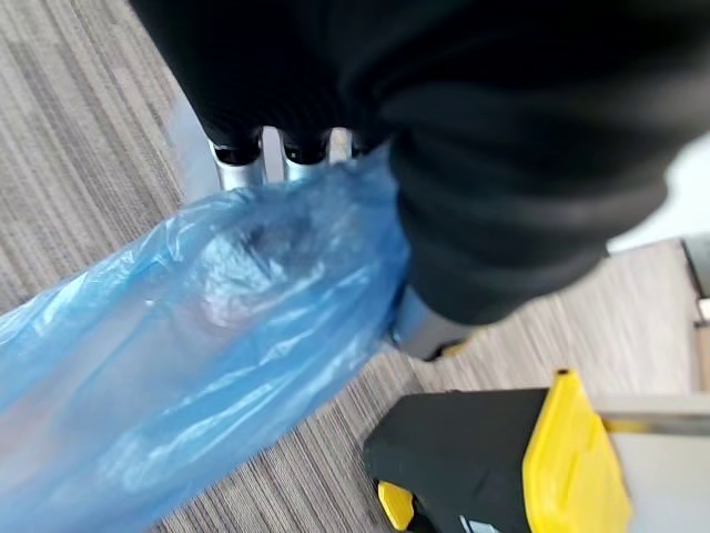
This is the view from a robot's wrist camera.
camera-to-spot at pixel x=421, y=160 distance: 3 inches
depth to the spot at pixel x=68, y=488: 4 inches
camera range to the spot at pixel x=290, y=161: 5 inches
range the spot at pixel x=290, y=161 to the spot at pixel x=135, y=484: 5 inches
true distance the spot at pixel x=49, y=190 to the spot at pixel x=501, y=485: 37 inches
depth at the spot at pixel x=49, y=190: 25 inches
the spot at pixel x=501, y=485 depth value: 21 inches
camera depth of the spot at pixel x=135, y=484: 4 inches
